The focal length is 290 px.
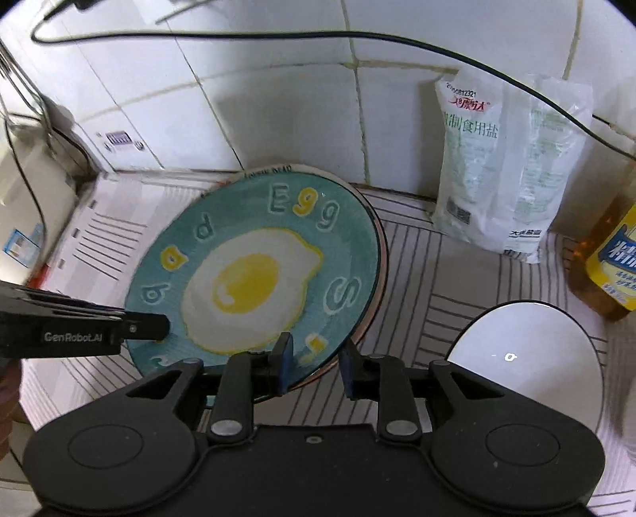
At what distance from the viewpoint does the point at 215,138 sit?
0.28 m

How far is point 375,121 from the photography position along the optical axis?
0.680 feet

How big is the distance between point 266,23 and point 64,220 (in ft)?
1.56

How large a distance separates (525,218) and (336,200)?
13.3 cm

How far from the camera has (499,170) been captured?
14.7cm

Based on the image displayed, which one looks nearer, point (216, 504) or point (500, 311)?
point (216, 504)

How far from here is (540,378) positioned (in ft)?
0.51

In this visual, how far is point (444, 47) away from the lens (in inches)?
5.06

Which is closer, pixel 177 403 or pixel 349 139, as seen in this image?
pixel 177 403

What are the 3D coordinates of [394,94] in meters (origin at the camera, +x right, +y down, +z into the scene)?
(0.058, -0.130, 0.179)

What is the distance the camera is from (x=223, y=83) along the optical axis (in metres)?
0.21

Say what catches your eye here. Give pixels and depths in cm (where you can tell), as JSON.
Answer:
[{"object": "teal plate", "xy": [245, 278], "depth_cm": 21.1}, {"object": "black cable", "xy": [358, 35]}, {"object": "white round dish", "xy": [528, 349], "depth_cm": 14.7}, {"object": "oil bottle", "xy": [605, 259]}]

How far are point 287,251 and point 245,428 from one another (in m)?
0.16

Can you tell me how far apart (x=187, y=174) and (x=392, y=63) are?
280 mm

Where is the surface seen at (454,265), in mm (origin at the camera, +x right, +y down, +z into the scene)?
(110, -7, 212)

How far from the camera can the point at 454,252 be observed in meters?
0.22

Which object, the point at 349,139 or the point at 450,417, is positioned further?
the point at 349,139

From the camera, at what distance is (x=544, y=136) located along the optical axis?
119 mm
